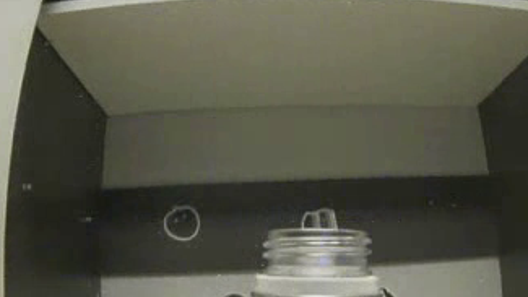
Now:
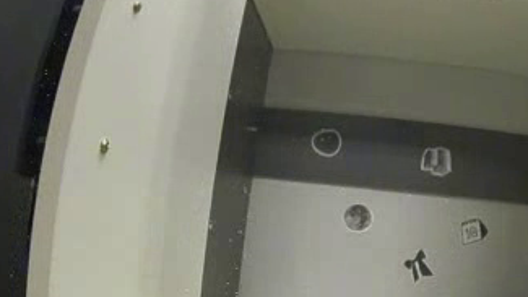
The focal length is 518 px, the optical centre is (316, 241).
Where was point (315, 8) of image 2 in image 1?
[143, 54]
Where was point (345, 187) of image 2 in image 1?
[214, 275]
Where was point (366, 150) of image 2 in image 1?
[233, 225]
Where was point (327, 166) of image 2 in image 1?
[187, 252]
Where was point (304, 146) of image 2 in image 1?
[156, 232]
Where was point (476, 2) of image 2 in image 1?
[340, 14]
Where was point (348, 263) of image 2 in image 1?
out of view
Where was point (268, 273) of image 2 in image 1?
out of view
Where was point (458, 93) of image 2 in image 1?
[336, 137]
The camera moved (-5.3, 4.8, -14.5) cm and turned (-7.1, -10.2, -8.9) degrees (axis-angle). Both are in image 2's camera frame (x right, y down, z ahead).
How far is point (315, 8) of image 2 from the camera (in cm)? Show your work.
Same point in image 1: (143, 54)
Lens distortion: too large to triangulate
Estimated depth ~ 58.4 cm
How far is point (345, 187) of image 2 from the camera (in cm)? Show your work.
Same point in image 1: (214, 275)
Lens distortion: too large to triangulate
Estimated depth ~ 71.3 cm
